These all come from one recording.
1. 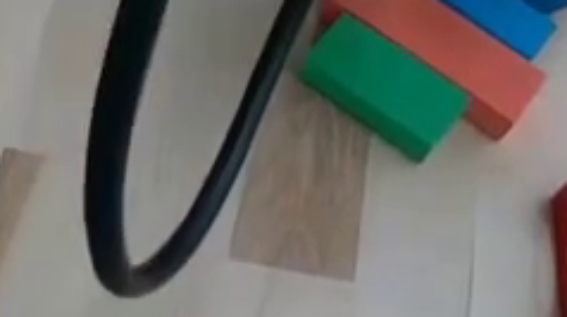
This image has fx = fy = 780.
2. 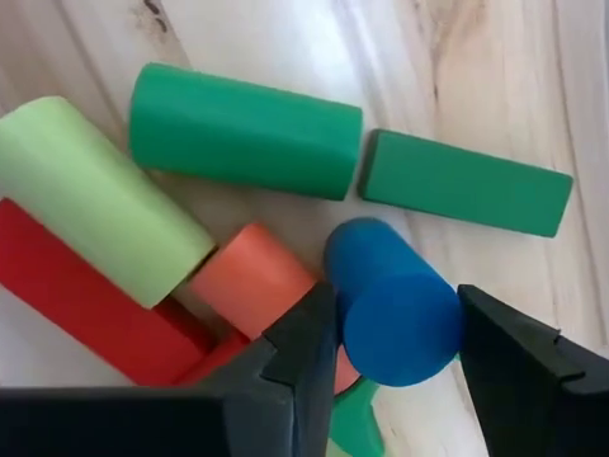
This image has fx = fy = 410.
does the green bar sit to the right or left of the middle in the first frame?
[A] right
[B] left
A

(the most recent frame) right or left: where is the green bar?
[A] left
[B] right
B

